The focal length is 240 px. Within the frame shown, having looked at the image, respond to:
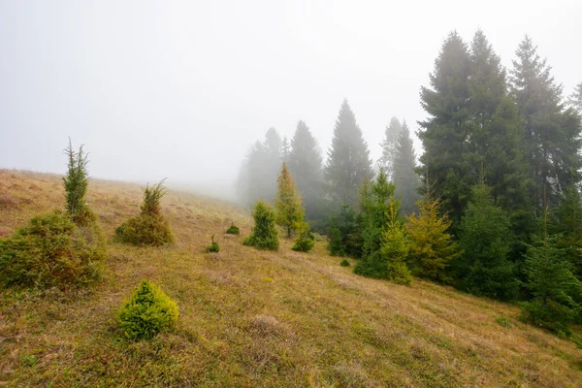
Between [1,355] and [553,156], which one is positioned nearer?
[1,355]

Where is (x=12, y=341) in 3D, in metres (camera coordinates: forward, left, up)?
(4.77, 5.62, -2.98)

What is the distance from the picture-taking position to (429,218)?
17.1 meters

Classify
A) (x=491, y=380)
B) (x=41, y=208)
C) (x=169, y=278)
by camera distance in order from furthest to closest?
(x=41, y=208) → (x=169, y=278) → (x=491, y=380)

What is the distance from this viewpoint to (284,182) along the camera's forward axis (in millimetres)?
24969

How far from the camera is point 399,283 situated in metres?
15.0

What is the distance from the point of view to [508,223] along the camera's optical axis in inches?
627

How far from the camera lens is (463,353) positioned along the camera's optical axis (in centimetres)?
771

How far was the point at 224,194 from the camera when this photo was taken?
60.4m

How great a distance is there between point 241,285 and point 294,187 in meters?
16.1

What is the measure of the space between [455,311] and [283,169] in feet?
61.2

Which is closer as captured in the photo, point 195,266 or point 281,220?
point 195,266

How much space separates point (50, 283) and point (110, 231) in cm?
739

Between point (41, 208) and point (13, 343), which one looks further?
point (41, 208)

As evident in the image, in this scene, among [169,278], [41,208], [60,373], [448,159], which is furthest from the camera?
[448,159]

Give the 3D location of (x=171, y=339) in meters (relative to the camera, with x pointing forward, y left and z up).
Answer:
(5.48, 2.78, -3.36)

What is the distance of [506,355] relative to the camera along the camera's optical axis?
27.0 ft

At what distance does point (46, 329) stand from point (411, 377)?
344 inches

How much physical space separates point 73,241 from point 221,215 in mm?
21008

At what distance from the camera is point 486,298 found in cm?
1513

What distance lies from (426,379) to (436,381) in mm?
283

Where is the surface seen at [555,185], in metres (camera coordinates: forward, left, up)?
(22.12, -24.71, 0.77)

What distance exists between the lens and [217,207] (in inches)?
1368
